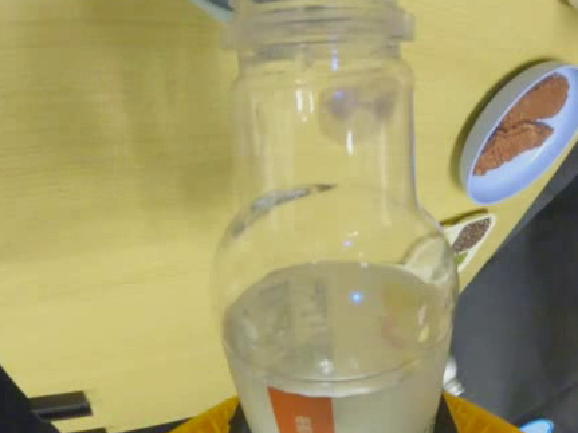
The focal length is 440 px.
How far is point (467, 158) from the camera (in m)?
0.420
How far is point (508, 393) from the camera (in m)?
0.861
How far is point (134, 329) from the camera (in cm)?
38.6
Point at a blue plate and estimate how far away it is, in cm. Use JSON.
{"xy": [490, 187], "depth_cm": 49.3}
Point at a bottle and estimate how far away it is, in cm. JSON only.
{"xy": [334, 271], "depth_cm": 8.7}
